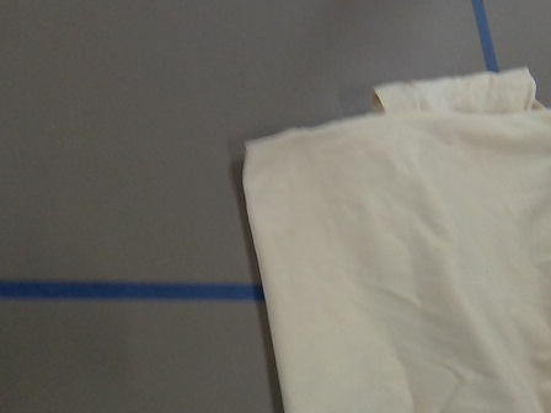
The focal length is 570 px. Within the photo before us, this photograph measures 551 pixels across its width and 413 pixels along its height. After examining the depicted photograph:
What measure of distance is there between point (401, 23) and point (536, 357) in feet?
0.839

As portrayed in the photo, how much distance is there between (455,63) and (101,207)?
0.922 ft

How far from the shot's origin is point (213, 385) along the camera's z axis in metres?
0.297

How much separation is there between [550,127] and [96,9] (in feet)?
1.092

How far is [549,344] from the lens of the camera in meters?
0.351

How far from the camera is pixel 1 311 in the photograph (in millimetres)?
288

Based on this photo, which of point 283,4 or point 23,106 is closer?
point 23,106

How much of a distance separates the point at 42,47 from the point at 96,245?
0.139 meters

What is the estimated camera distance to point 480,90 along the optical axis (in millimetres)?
431

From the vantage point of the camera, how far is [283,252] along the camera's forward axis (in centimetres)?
33.6

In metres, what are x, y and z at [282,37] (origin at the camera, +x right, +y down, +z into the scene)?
(0.005, -0.119, 0.411)

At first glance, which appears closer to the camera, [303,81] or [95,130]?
[95,130]

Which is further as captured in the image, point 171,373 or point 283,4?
point 283,4

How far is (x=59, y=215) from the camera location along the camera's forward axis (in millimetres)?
317

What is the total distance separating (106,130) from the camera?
0.346 m

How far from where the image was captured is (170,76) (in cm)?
37.5

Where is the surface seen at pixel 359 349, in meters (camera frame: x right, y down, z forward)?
(0.048, 0.081, 0.322)

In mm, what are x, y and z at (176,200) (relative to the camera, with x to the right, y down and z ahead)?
(-59, -3, 338)

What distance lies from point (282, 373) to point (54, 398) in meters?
0.118

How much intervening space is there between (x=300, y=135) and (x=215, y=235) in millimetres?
88

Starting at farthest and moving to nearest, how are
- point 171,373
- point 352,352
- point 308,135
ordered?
1. point 308,135
2. point 352,352
3. point 171,373

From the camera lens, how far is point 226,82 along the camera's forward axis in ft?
1.255

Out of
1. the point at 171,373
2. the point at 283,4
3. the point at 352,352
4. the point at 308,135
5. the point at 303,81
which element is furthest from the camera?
the point at 283,4
